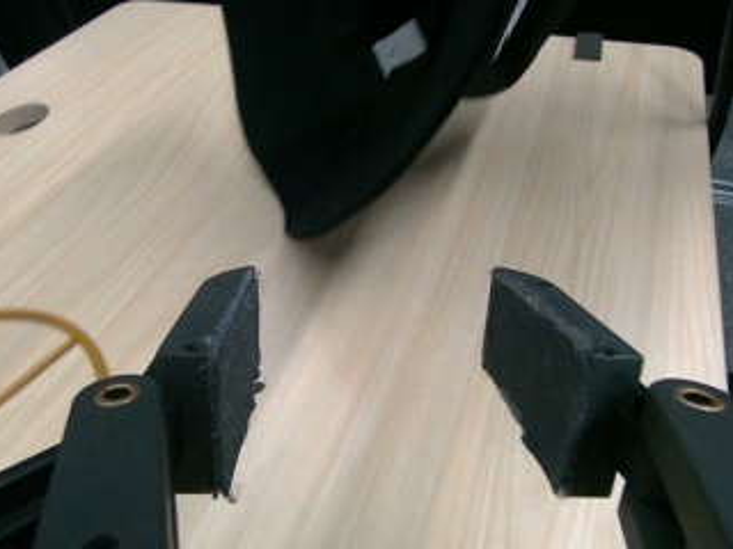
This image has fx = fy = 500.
Operator: What's the distance to pixel 232,122 from the camera position (cm)?
Robot: 38.6 cm, roughly.
Operator: From where the camera stands, is pixel 615,140 or pixel 436,392 closer?
Robot: It's pixel 436,392.
Operator: which one is more distant pixel 486,463 or pixel 592,110
Robot: Pixel 592,110 is more distant.
Operator: which one closer to camera, pixel 557,378 or pixel 241,191?
Robot: Pixel 557,378 is closest.
